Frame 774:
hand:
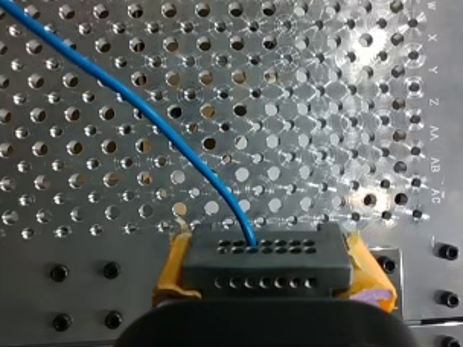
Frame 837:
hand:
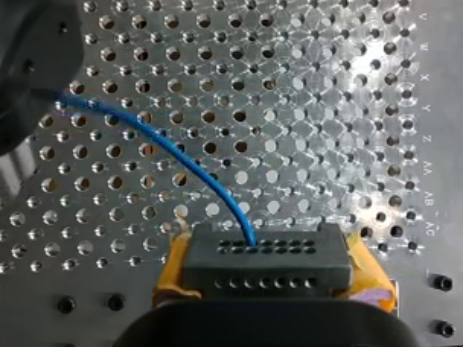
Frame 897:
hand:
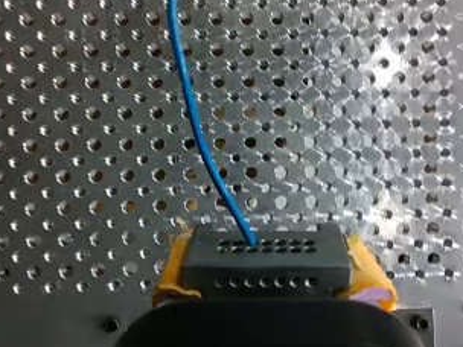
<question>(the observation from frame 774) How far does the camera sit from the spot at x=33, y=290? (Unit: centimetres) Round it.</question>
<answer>About 28 centimeters.</answer>
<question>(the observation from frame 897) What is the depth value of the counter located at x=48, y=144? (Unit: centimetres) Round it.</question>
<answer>Around 30 centimeters.</answer>
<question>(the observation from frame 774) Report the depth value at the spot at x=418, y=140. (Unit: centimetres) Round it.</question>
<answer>Roughly 29 centimeters from the viewpoint.</answer>
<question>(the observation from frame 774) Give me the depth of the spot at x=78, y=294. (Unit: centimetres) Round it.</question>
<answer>It's roughly 28 centimeters from the lens.</answer>
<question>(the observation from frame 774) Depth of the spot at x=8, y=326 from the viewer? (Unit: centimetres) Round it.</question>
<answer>It's about 28 centimeters away.</answer>
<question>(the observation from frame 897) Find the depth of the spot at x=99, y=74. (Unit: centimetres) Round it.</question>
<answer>Approximately 30 centimeters.</answer>
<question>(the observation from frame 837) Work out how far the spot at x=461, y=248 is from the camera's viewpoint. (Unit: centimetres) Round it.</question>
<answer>Looks like 30 centimeters.</answer>
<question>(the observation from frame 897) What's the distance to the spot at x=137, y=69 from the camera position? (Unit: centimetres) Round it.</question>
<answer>I'd say 31 centimeters.</answer>
